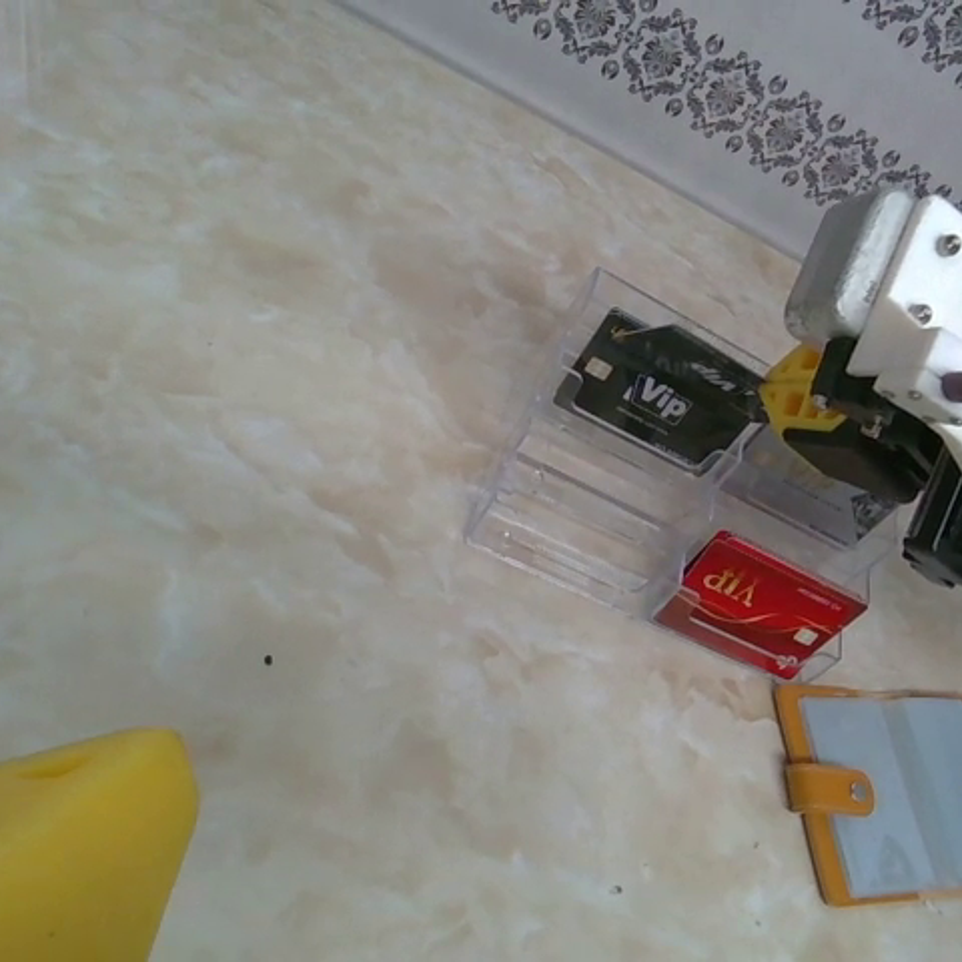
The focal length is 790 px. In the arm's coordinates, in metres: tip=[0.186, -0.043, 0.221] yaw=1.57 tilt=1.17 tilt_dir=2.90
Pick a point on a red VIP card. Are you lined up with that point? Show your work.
Red VIP card: at (750, 606)
Where the gripper would land, going straight down: (247, 961)
Offset right in the image: about 0.194 m
Offset up in the image: about 0.161 m
Image right, in the arm's axes = (cos(yaw), sin(yaw)) = (cos(1.57), sin(1.57)) = (0.001, 1.000)
Image up, in the arm's axes = (-sin(yaw), cos(yaw)) = (-1.000, 0.001)
Move = offset right * image right + offset up * image up = 0.194 * (0.001, 1.000) + 0.161 * (-1.000, 0.001) = (-0.161, 0.194) m
New position = tip + move = (0.186, -0.043) + (-0.161, 0.194) = (0.025, 0.151) m
Length of the move = sqrt((-0.161)^2 + 0.194^2) = 0.252 m
Lined up (within 0.02 m)? 0.252 >= 0.02, so no
